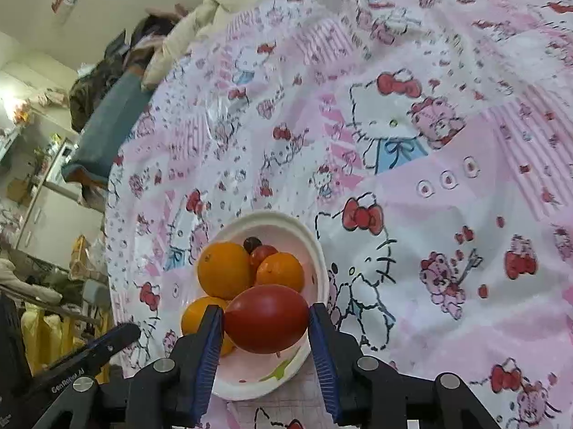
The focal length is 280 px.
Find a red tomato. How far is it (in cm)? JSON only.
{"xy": [265, 319], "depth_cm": 11.3}
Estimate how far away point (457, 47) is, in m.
0.18
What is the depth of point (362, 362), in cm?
7.5
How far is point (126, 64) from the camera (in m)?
0.71
